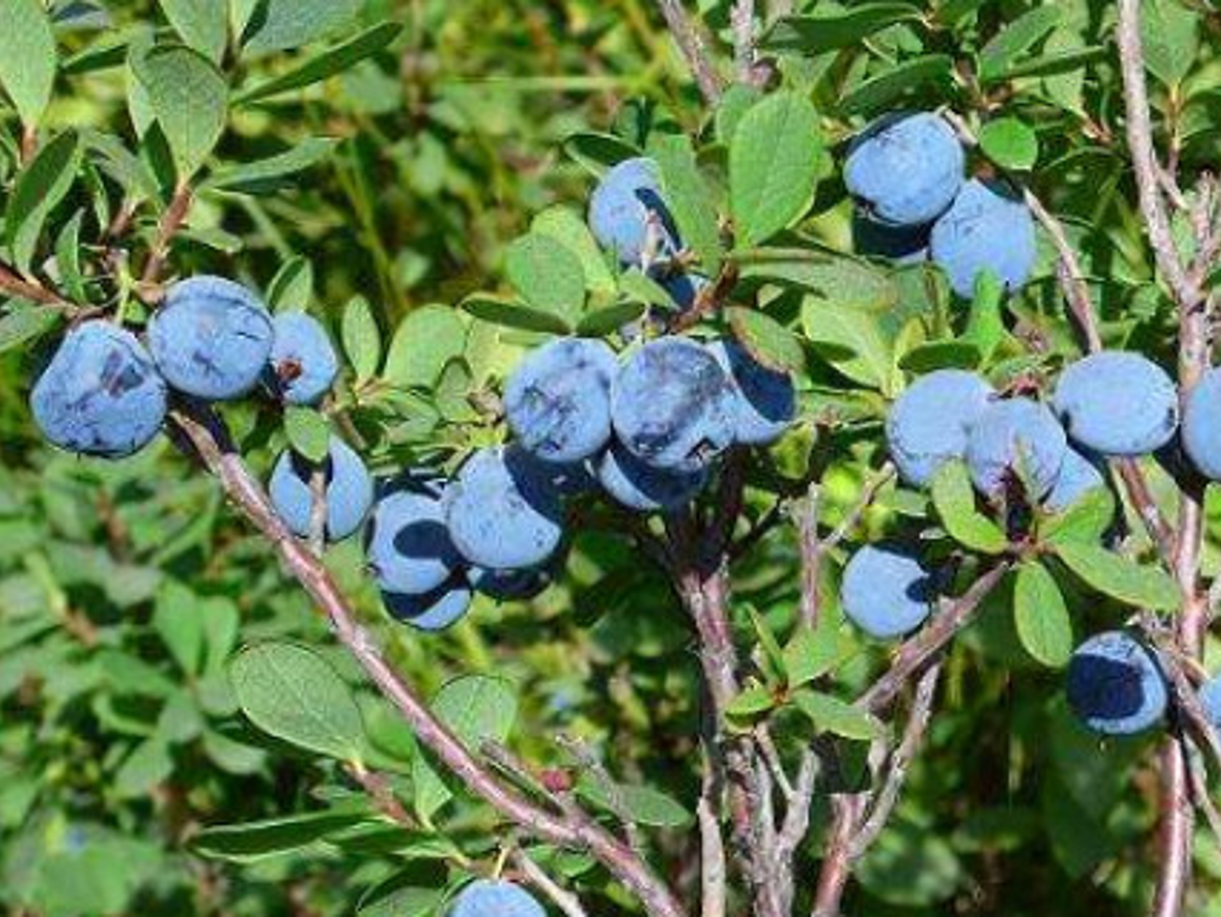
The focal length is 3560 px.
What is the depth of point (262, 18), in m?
0.303
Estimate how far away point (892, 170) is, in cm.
29.0
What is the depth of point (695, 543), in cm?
30.8
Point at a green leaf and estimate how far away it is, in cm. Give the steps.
Location: (325, 64)
Edge pixels: (239, 101), (402, 27)
Apparent size = √((402 − 239)² + (101 − 27)²) = 179 px
True size ≈ 1.4 cm
Distance from the camera = focal length × true size ÷ apparent size = 3560 × 1.4 ÷ 179 = 27.8 cm
